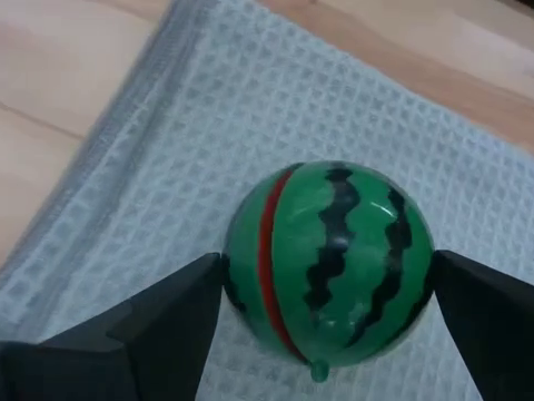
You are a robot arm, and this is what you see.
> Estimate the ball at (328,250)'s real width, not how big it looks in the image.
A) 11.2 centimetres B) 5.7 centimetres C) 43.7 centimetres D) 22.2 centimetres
B)
